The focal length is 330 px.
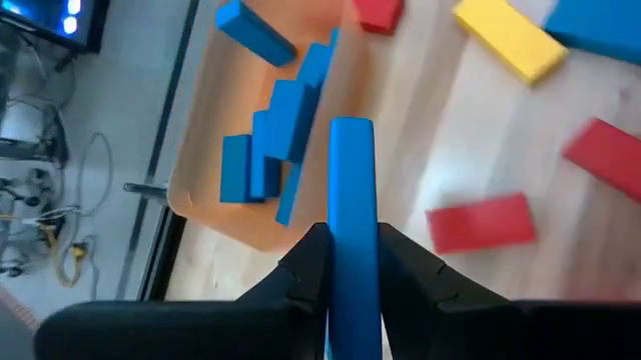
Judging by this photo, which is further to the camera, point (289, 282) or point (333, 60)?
point (333, 60)

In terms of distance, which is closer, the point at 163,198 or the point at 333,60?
the point at 333,60

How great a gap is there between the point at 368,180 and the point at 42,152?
3100 millimetres

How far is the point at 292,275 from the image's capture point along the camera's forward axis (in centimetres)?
6.9

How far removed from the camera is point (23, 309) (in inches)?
94.20

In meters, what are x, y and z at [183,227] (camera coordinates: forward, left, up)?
(0.351, 0.152, -0.048)

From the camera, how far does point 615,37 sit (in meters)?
0.180

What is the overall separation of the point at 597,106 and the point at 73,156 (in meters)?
2.810

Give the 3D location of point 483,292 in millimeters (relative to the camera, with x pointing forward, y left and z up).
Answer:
(63, -31, -21)

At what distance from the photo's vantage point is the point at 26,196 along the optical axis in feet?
7.756

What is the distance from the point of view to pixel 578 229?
191mm

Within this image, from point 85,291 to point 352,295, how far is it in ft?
8.351

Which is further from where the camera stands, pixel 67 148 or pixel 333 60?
pixel 67 148

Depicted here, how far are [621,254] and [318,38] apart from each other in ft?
0.859

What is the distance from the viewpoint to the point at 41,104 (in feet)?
7.875

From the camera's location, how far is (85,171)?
7.060 feet

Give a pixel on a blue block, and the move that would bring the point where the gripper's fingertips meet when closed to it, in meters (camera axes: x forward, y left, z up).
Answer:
(351, 190), offset (-0.006, 0.001, 0.017)

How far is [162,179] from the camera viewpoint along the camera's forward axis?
1.752 meters
